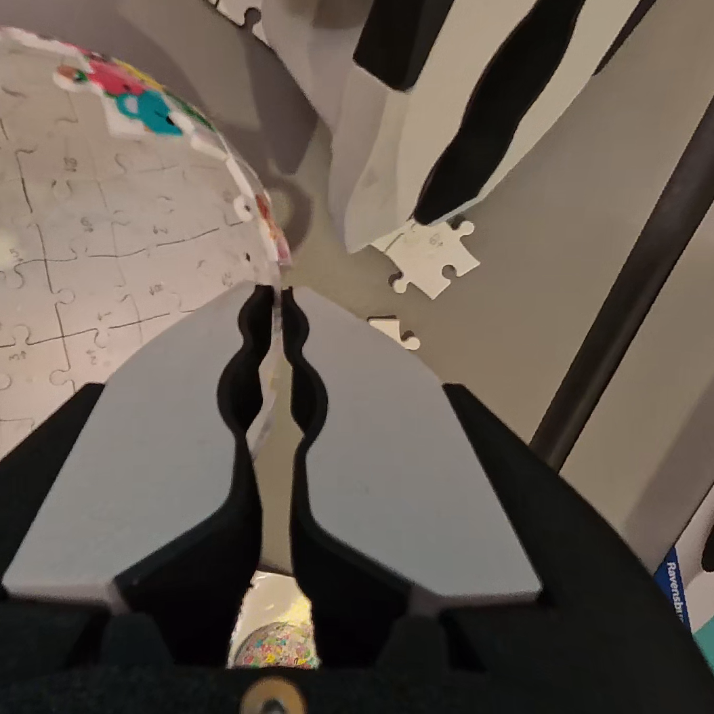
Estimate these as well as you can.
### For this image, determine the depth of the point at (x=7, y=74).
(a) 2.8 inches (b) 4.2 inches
b

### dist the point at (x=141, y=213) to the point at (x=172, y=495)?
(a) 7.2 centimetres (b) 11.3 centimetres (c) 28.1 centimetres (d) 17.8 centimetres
b

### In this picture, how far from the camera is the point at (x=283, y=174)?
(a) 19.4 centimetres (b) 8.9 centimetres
a

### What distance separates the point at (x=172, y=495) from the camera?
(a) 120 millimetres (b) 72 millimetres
b

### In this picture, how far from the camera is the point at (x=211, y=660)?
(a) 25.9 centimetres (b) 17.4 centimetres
a

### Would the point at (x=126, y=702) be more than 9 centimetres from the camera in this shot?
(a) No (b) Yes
a

